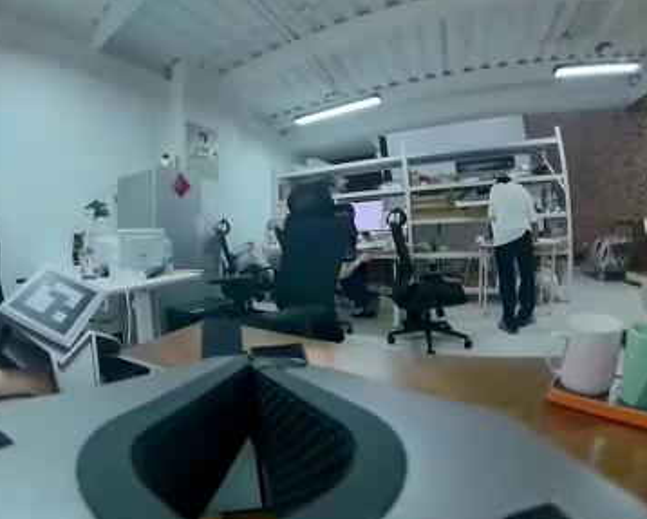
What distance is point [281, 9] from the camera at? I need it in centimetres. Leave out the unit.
179
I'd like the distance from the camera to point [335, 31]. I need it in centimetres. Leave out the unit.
210
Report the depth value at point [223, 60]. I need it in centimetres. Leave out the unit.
238
